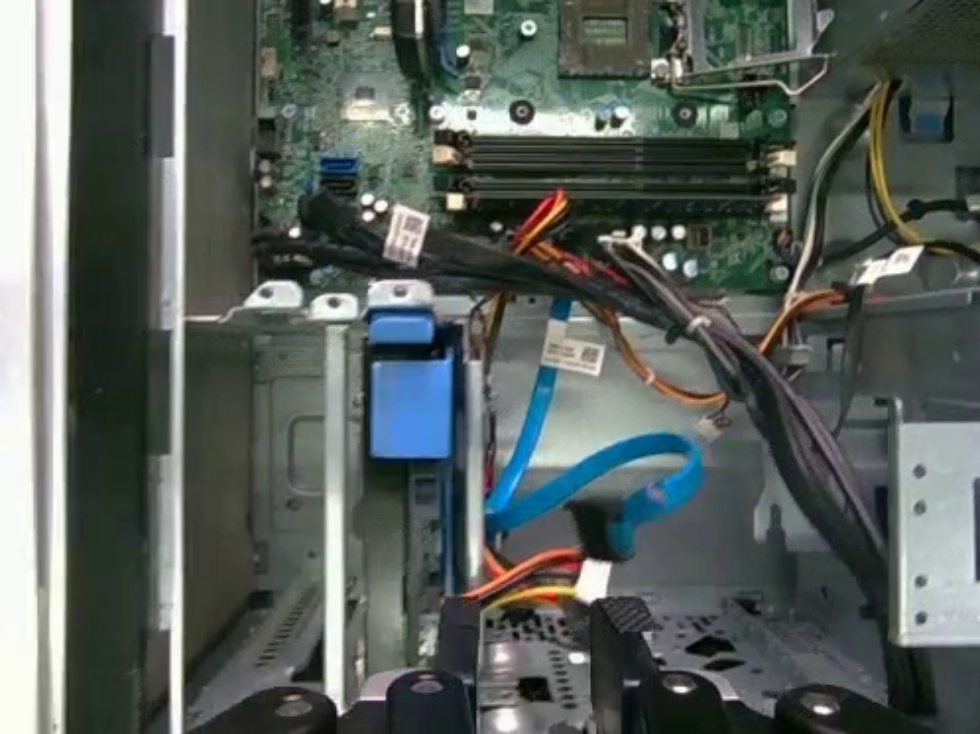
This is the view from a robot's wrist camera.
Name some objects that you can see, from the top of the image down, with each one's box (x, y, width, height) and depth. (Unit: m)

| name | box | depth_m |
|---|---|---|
| blue plastic latch | [897, 75, 57, 69] | 0.371 |
| black RAM slot | [459, 177, 312, 26] | 0.344 |
| blue plastic latch | [368, 309, 69, 37] | 0.208 |
| blue plastic latch | [368, 348, 87, 112] | 0.213 |

